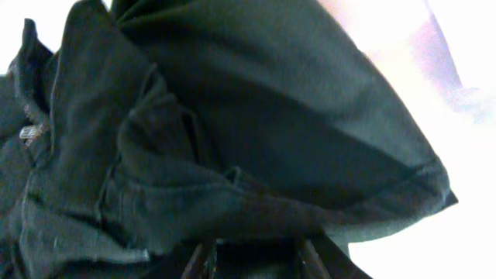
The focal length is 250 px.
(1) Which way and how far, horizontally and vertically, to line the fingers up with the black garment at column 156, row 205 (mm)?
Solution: For a straight-on approach to the black garment, shift the end effector 35 mm to the left and 8 mm up.
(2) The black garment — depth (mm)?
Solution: The black garment is at a depth of 96 mm.
